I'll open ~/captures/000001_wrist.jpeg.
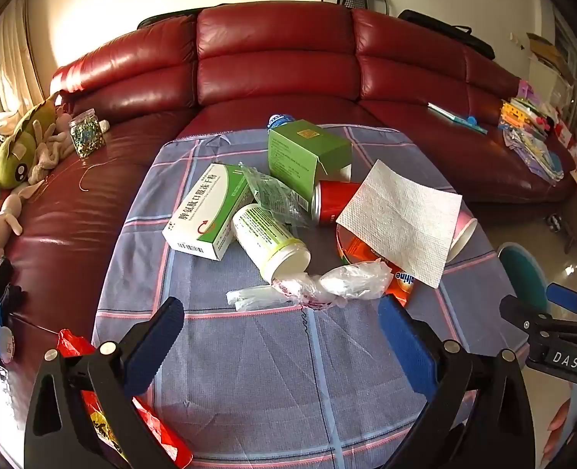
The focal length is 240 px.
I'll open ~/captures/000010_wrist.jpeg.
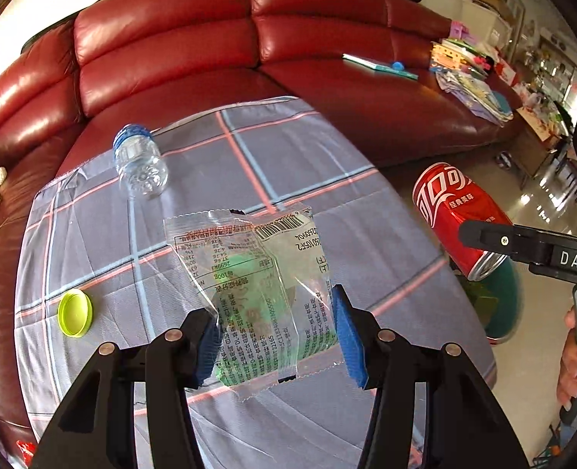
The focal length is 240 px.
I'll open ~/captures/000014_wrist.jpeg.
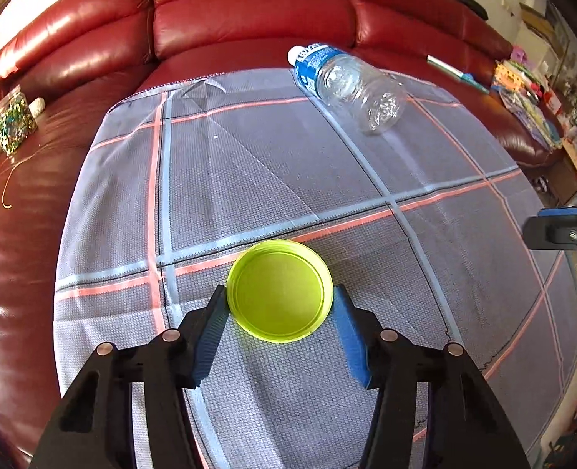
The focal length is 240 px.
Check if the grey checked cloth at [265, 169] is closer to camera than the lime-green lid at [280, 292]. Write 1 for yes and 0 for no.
0
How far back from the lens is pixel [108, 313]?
10.7 centimeters
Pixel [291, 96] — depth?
23.2 centimeters
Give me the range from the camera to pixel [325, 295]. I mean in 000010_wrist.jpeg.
10.6 centimeters
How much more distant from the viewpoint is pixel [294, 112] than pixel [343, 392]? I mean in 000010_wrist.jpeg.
20.6 centimeters
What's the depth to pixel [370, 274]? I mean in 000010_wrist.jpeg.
22.2 centimeters
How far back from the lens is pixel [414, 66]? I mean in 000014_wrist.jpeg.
56.9 centimeters
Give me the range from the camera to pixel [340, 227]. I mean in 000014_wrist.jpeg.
15.0 centimeters
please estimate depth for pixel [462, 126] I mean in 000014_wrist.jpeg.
25.5 centimeters
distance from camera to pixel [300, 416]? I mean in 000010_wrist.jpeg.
15.2 centimeters
